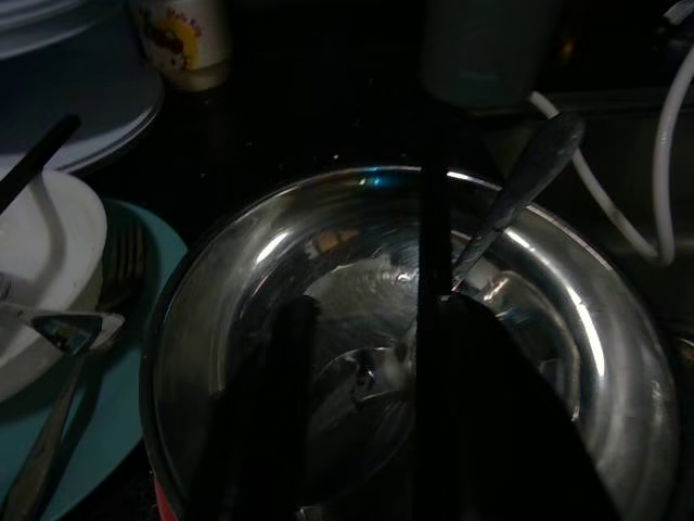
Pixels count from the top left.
How much further from the lens than pixel (35, 440) is pixel (521, 65)?

Around 0.178 m.

Tell me how far into the scene the spoon at pixel (519, 189) sits, measured from the camera.

Around 0.184 m.

I want to know how far pixel (93, 208) is from the camera.

Around 0.227 m.

Checking: how far is pixel (572, 283) from my camera right now?

Around 0.168 m.

depth of pixel (87, 225)

Around 0.227 m.

Could you work out the distance between pixel (42, 183) and the spoon at pixel (519, 189)?

Around 0.254 m.

Checking: how far is pixel (23, 224) from my camera right now?

Around 0.251 m.

Guess how far pixel (42, 183) is from the lens.

Around 0.248 m.

